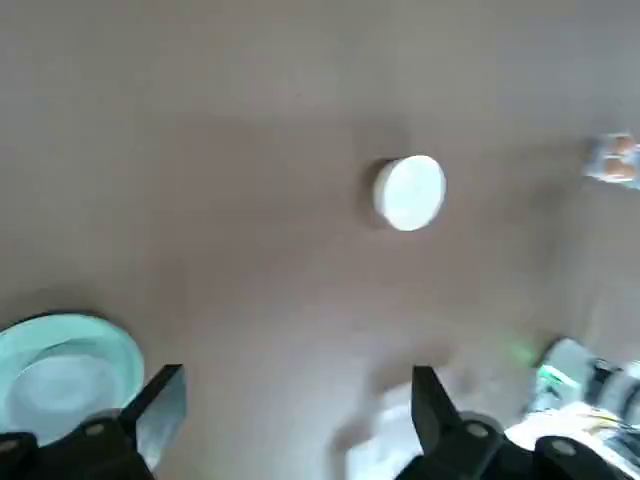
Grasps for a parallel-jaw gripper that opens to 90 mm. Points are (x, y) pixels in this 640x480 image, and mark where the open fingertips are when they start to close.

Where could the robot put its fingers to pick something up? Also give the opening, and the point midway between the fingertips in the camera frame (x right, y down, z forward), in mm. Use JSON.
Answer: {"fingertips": [[406, 186], [417, 149]], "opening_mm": 61, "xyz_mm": [145, -125, 626]}

